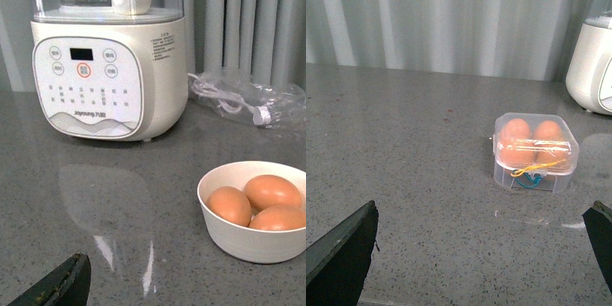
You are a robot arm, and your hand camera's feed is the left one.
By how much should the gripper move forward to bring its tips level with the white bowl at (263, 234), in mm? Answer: Around 138 mm to go.
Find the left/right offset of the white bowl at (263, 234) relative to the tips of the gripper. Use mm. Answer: From here, 44 mm to the right.
